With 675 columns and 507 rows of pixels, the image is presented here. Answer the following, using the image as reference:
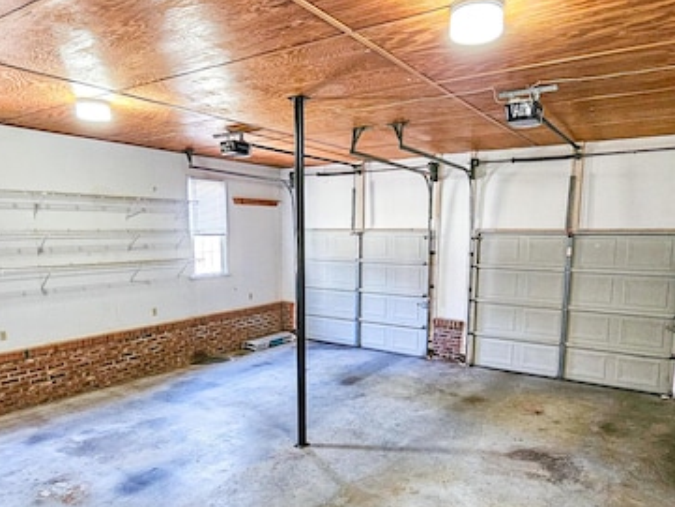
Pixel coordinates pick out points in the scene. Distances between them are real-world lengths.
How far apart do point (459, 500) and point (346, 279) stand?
4.99m

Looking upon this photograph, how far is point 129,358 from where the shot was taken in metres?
6.20

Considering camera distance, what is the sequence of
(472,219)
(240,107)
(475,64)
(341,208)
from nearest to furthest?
1. (475,64)
2. (240,107)
3. (472,219)
4. (341,208)

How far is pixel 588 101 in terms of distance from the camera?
411cm

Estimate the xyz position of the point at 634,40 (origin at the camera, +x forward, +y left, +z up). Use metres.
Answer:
(2.77, -1.61, 1.13)

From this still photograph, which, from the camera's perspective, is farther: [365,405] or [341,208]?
[341,208]

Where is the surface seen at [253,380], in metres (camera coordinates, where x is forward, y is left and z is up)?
(6.10, 1.04, -1.62)

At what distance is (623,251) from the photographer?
574 centimetres

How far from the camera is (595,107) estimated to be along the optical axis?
169 inches

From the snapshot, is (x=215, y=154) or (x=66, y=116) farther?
(x=215, y=154)

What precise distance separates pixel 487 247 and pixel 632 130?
2.16 meters

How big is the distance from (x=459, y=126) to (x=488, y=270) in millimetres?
2299

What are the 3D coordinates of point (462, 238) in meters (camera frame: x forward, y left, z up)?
(6.95, -1.76, 0.17)

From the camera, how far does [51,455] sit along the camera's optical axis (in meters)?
4.00

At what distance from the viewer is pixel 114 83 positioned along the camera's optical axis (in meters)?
3.74

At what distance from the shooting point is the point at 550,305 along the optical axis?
6167mm

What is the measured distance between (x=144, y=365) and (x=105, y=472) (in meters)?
2.77

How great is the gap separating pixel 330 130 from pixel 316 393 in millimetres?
2936

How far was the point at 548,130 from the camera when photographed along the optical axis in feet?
17.1

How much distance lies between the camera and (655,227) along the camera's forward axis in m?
5.57

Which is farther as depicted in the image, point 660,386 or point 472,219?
point 472,219

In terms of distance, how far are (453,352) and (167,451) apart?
13.9ft

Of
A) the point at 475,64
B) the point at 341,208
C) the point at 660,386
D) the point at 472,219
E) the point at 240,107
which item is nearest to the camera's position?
the point at 475,64
